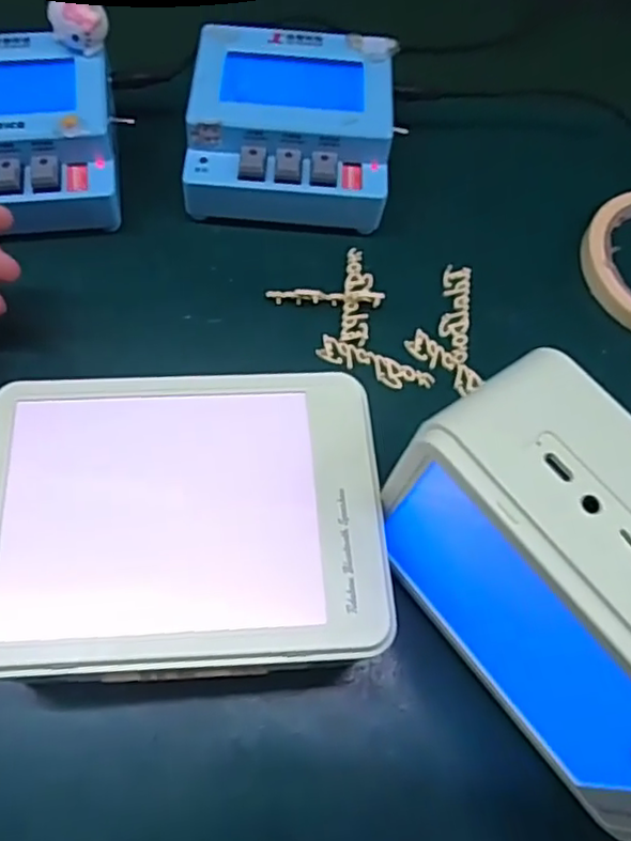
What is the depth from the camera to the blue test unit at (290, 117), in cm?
35.3
